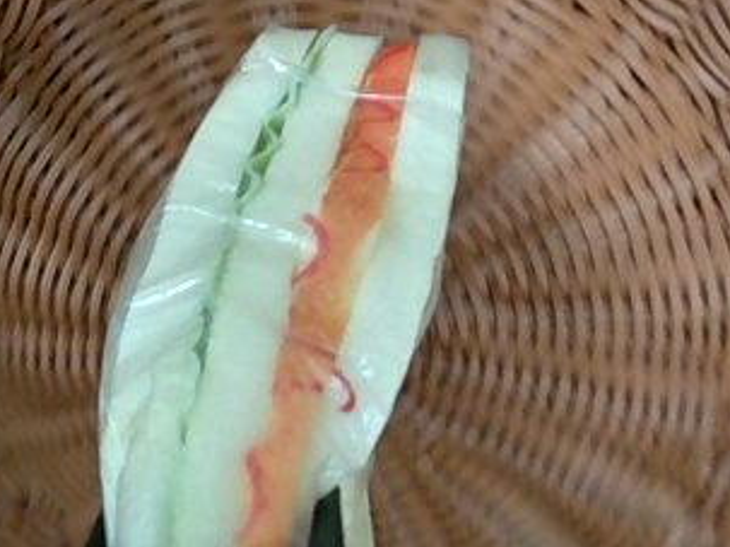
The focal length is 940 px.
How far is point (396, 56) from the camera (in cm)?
18.5
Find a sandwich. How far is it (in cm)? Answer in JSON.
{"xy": [280, 328], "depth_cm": 15.4}
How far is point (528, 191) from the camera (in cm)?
24.1
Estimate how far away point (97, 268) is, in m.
0.255
